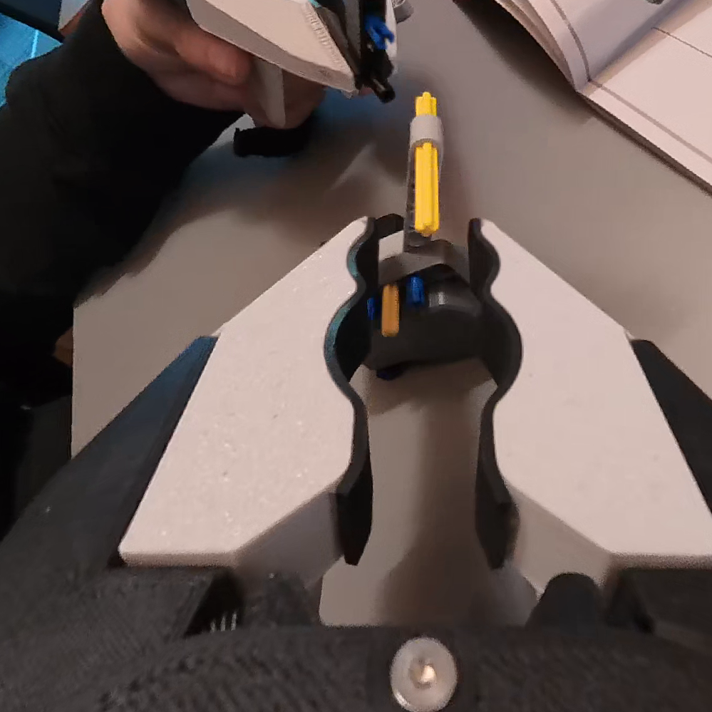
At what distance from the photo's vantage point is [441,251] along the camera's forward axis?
143mm

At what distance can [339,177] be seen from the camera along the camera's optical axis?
0.846ft

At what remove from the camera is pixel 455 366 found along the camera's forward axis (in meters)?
0.18

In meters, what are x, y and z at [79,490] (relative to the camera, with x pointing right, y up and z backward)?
(-0.033, -0.015, -0.077)

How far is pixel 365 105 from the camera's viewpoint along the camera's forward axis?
0.877ft

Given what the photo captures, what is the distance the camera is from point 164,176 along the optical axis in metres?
0.34

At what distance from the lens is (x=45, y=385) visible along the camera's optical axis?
420 millimetres

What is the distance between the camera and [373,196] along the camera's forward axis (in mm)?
237

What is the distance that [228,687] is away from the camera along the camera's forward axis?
0.06 m

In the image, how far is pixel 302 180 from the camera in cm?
27.6

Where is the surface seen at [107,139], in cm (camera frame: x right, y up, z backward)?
(-13.0, 12.0, -31.1)
